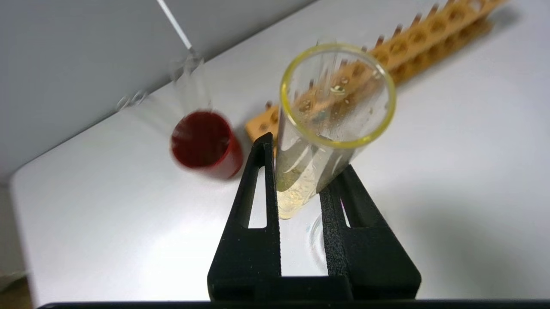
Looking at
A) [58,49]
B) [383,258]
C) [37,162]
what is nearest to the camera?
[383,258]

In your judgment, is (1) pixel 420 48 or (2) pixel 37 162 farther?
(2) pixel 37 162

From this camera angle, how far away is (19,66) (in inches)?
13.57

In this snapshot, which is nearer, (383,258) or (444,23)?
(383,258)

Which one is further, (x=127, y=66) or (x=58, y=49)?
(x=127, y=66)

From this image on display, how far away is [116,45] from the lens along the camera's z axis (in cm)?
38.7

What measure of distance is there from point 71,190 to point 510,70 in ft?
2.355

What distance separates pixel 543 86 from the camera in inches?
15.68

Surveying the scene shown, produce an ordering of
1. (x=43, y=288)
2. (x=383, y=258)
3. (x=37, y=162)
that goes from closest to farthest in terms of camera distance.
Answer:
(x=383, y=258) → (x=43, y=288) → (x=37, y=162)

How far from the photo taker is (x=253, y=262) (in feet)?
0.239

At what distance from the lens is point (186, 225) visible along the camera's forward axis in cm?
41.1

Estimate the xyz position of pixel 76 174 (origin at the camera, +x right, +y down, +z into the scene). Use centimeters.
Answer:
(-33.0, 3.7, 46.3)

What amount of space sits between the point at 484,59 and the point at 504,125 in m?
0.109

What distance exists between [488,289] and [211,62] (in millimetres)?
516

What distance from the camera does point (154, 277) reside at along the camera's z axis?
395 millimetres

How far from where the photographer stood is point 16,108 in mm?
390

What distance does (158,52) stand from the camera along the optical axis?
434 millimetres

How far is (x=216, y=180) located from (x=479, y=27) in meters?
0.464

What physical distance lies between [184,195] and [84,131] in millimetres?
236

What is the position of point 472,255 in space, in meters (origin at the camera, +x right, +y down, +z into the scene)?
(0.253, 0.130, 0.348)

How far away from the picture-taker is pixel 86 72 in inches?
15.67

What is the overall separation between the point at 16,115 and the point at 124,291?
29.9cm

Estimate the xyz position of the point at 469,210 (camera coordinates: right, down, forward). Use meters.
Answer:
(0.261, 0.077, 0.363)
